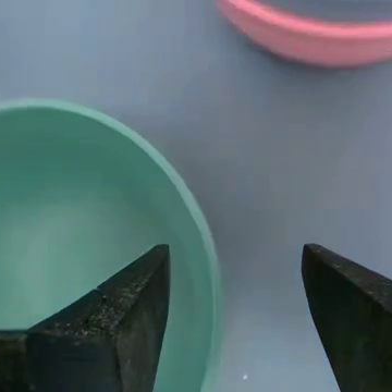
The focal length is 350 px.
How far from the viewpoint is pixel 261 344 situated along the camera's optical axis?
16.4 cm

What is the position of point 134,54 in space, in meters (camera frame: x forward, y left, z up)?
(0.189, 0.033, 0.075)

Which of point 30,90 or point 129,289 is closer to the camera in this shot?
point 129,289

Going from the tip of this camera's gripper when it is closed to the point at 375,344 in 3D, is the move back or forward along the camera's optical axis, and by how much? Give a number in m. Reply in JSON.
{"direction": "back", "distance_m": 0.042}

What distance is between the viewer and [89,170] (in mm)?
167

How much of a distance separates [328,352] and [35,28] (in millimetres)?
217

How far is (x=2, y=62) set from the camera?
205 millimetres

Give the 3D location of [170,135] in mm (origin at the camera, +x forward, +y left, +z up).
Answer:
(182, 13, 31)

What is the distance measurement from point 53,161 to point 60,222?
1.33 inches

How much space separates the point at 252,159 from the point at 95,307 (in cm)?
12.2

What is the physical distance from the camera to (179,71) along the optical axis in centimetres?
18.4

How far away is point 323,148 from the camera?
16.7 cm

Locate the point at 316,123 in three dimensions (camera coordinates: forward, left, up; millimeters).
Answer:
(168, -58, 35)

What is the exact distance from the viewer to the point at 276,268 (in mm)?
165

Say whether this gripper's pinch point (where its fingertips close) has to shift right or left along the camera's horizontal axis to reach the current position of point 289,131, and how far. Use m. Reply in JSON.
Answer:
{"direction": "right", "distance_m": 0.033}

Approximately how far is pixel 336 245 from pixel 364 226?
15 millimetres

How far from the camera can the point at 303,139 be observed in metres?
0.169

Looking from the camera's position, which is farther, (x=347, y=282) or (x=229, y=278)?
(x=229, y=278)

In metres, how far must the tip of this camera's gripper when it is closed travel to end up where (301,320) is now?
0.074

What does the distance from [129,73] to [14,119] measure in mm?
67

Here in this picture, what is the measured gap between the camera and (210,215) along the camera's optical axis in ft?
0.574

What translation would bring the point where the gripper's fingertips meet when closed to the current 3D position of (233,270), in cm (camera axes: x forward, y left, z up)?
(6.1, -0.5, -1.6)

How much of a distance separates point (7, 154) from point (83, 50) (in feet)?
0.247

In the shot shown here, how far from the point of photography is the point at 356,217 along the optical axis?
160 mm
